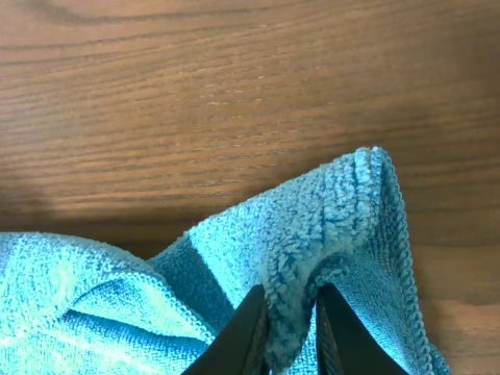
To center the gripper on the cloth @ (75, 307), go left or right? Left
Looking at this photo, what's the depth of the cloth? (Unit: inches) 6.4 inches
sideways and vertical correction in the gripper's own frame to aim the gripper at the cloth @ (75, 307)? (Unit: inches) Left by 4.1 inches / down by 2.0 inches
